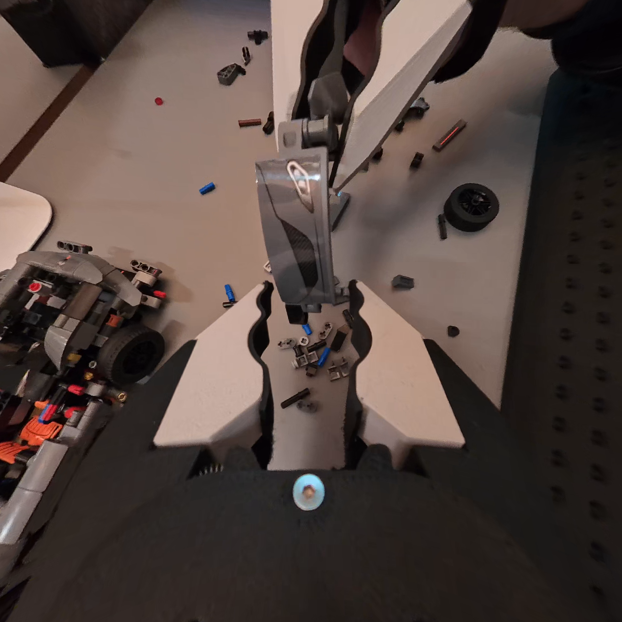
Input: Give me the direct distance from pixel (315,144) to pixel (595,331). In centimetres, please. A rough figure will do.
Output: 24
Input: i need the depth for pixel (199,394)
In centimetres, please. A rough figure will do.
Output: 7
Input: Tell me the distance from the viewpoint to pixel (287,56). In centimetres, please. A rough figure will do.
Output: 9
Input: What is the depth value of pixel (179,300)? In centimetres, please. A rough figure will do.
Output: 23
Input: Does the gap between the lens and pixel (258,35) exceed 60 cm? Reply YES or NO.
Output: NO
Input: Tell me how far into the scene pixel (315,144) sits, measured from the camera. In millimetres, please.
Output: 84
